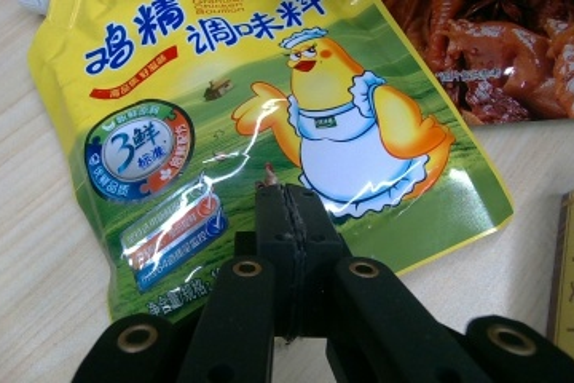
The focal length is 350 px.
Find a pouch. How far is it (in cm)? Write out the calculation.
Location: (235, 102)
Endpoints: (71, 170), (442, 90)
Size in the image = √((442 − 71)² + (170 − 90)²) = 380 px
Real size ≈ 14.3 cm
Distance = focal length × real size / size in the image = 350 × 14.3 / 380 = 13.2 cm
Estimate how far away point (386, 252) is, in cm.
10.6
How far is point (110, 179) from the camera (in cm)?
12.0
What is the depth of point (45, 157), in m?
0.149
